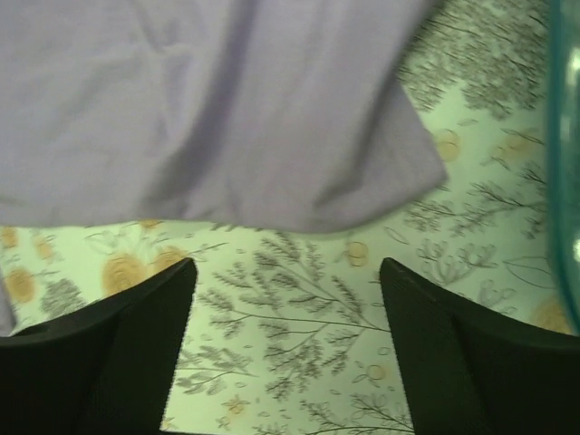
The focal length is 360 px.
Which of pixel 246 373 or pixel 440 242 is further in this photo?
pixel 246 373

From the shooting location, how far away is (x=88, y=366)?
0.07 metres

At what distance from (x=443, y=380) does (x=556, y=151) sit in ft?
0.41

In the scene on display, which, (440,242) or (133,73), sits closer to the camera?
(440,242)

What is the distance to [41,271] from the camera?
0.27 m

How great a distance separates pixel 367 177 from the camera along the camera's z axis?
18.3cm

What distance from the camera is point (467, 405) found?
78 mm

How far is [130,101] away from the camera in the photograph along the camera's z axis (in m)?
0.22

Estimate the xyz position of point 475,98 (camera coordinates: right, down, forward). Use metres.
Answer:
(0.085, -0.057, 0.163)

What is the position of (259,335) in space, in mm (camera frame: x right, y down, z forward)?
(-19, 69, 216)

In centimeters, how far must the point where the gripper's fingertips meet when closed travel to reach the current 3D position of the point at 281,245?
5.5

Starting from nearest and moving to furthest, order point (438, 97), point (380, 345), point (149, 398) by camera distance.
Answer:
point (149, 398) < point (438, 97) < point (380, 345)

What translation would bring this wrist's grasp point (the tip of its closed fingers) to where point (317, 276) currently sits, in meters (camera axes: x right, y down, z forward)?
(0.017, 0.012, 0.050)

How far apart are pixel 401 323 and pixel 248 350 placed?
0.12 meters

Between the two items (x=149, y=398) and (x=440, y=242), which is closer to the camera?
(x=149, y=398)

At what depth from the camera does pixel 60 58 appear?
23.6cm

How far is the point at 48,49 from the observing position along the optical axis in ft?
0.78

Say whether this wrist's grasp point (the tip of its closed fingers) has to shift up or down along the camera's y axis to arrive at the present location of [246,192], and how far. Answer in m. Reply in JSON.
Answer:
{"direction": "up", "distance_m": 0.036}

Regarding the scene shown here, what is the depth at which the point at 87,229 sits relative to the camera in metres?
0.25

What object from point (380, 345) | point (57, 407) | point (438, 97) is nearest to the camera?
point (57, 407)

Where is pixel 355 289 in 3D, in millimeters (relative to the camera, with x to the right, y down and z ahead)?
(35, 37, 193)

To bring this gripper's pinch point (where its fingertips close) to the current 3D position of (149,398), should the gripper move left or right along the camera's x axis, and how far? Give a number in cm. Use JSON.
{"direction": "left", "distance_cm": 4.0}

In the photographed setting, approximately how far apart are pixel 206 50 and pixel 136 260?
14.0 centimetres

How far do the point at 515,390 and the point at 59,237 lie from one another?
0.941ft

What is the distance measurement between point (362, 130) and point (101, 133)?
6.71 inches

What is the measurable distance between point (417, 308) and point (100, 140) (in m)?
0.22

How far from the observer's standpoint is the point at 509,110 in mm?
159
